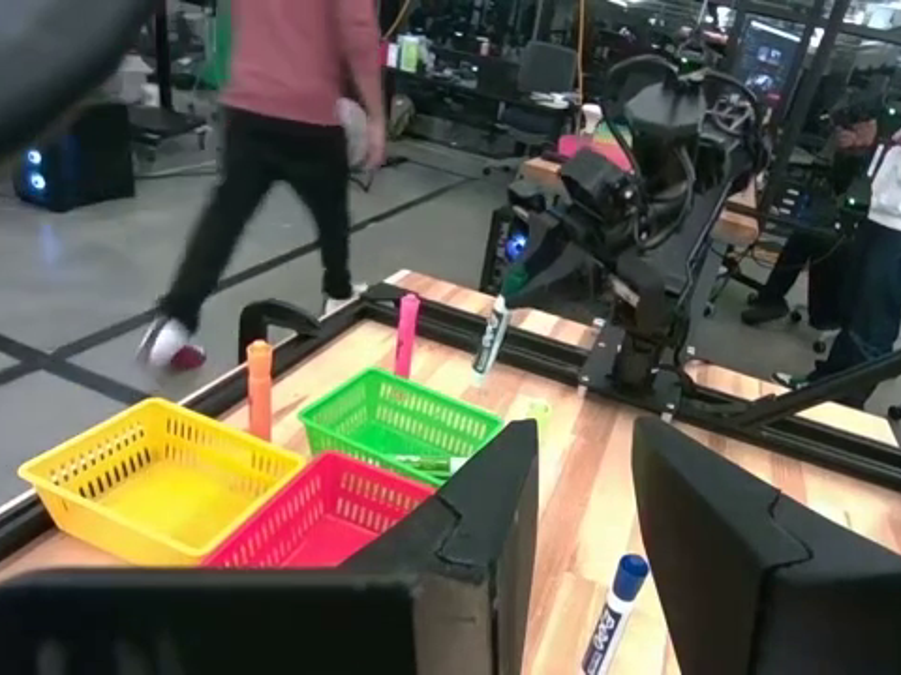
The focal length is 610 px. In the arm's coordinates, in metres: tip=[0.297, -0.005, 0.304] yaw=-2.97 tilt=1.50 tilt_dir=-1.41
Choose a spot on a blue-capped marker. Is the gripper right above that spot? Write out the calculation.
Blue-capped marker: at (620, 600)
Spot straight below the gripper: below the image
Gap right in the image ≈ 0.078 m
Gap up in the image ≈ 0.176 m
Image right, in the arm's axes = (cos(yaw), sin(yaw)) = (cos(-2.97), sin(-2.97)) = (-0.985, -0.171)
Image up, in the arm's axes = (-sin(yaw), cos(yaw)) = (0.171, -0.985)
Move = gap right × image right + gap up × image up = 0.078 × (-0.985, -0.171) + 0.176 × (0.171, -0.985) = (-0.047, -0.187) m
New position = tip + move = (0.297, -0.005) + (-0.047, -0.187) = (0.250, -0.192) m
Distance to move = √((-0.047)² + (-0.187)²) = 0.193 m
Lined up (within 0.02 m)? 0.193 ≥ 0.02, so no
